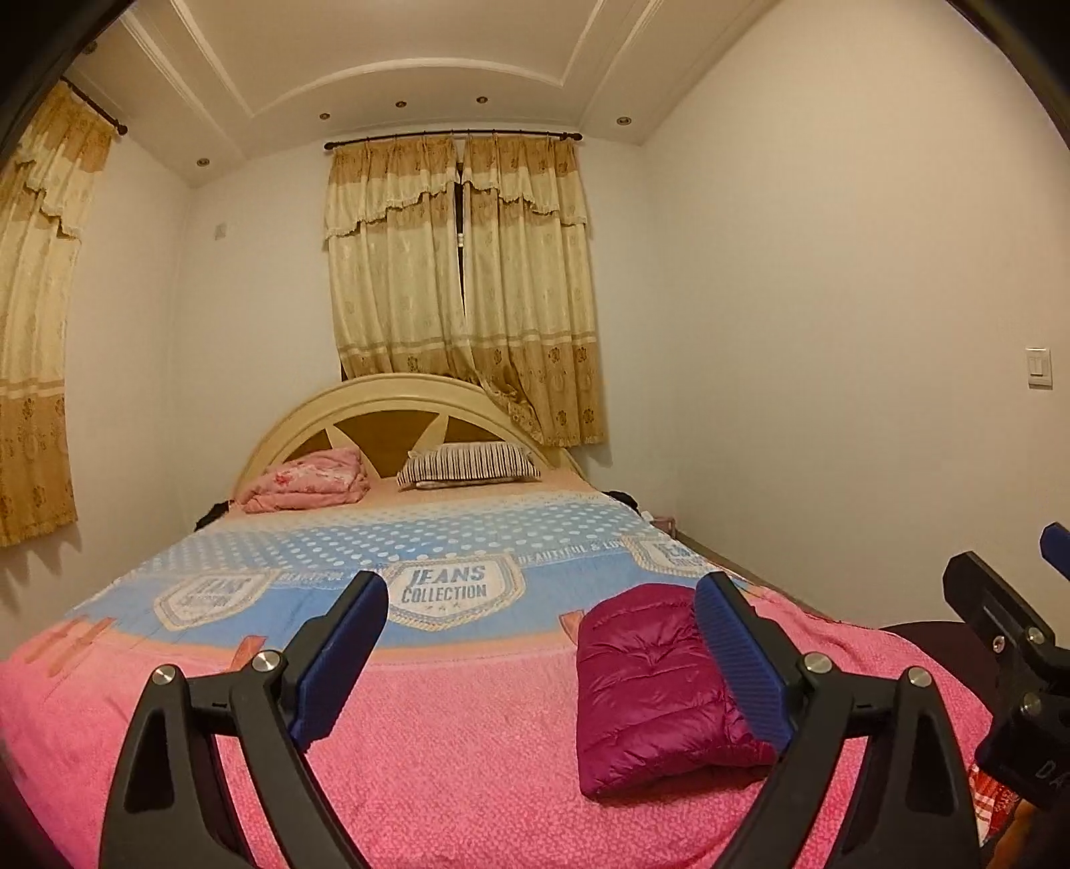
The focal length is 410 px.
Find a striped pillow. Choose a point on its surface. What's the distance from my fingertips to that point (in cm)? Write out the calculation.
Where the fingertips would meet: at (538, 565), depth ≈ 13.1 cm
Striped pillow: at (477, 462), depth ≈ 185.5 cm
Ahead = object depth − fingertip depth = 185.5 − 13.1 = 172.4 cm
Right of the fingertips ≈ -28.2 cm
Down from the fingertips ≈ -1.5 cm
Straight-line distance = √(ahead² + right² + down²) = √(172.4² + (-28.2)² + (-1.5)²) = 174.7 cm
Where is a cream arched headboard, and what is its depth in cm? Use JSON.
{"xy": [392, 414], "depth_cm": 203.8}
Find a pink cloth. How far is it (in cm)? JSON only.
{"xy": [655, 713], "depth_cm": 34.5}
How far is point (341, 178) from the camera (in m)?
1.79
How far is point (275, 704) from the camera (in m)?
0.06
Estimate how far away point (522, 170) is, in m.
1.99
